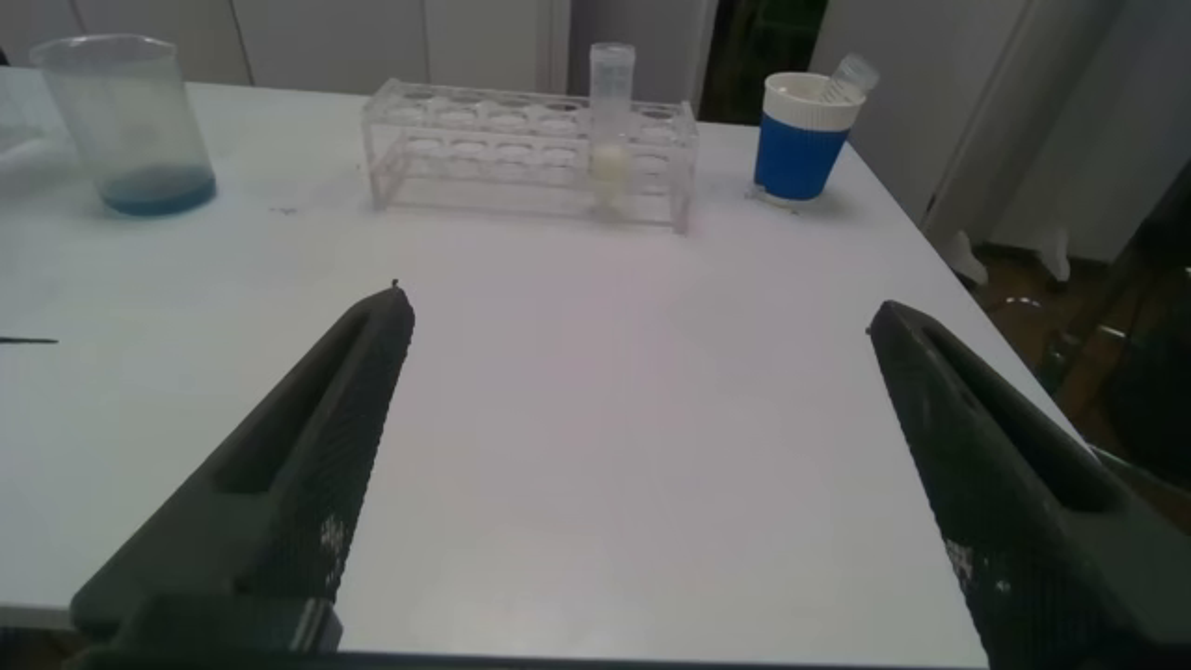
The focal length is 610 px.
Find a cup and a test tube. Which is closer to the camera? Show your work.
Cup: pixel (808, 121), depth ≈ 45.3 cm
Test tube: pixel (615, 56), depth ≈ 40.4 cm
Depths: 40.4 < 45.3
Closer: test tube
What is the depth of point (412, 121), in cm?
42.9
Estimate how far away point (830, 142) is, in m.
0.467
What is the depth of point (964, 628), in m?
0.234
